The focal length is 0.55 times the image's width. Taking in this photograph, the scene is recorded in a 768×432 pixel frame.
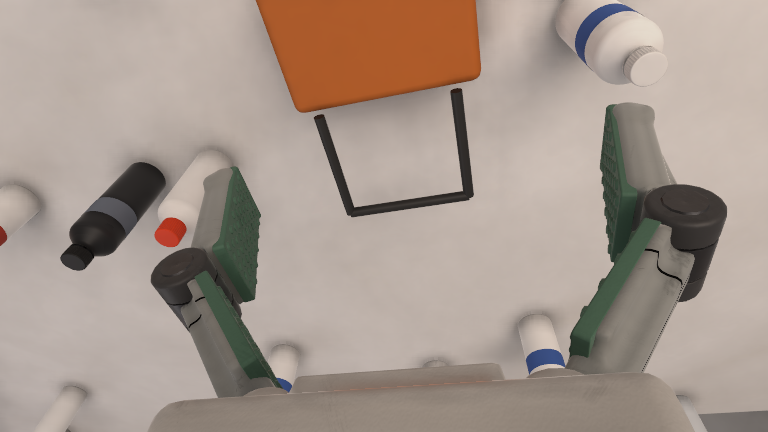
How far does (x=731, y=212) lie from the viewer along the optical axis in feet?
2.040

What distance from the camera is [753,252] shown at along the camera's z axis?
0.667 metres

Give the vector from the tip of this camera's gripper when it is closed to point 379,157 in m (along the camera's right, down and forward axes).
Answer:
(-0.017, -0.063, 0.435)

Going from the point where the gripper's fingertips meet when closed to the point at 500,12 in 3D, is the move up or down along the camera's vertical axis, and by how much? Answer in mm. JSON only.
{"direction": "up", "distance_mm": 207}

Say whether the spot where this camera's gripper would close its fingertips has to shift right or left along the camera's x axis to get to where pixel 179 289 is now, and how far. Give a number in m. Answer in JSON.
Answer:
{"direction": "left", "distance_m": 0.065}

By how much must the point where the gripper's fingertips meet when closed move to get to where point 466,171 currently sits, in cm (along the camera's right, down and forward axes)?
(8.1, -3.2, 32.0)

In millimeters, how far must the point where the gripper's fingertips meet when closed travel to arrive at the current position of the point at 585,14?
352

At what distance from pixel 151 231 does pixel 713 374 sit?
1107 mm

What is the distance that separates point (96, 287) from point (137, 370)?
0.907 feet

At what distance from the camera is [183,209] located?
0.499 meters

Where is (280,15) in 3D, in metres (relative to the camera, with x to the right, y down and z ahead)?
(-0.097, -0.187, 0.399)

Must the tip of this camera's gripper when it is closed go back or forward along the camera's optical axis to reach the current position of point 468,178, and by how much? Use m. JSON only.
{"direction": "forward", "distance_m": 0.325}

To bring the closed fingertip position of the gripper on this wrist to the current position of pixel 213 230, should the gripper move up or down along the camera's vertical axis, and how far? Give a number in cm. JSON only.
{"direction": "down", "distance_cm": 2.2}

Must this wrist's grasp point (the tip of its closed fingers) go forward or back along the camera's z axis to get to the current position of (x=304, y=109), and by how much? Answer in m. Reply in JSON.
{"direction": "forward", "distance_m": 0.300}

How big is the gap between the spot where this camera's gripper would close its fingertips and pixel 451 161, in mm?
445

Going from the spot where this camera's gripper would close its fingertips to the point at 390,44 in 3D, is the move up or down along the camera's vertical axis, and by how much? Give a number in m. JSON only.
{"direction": "up", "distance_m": 0.147}

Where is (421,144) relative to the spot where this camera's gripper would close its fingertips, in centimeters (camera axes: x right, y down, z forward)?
(4.0, -7.9, 41.9)

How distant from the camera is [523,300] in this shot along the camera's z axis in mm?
759

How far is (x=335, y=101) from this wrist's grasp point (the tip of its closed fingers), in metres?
0.316

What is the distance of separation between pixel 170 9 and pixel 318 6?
208mm
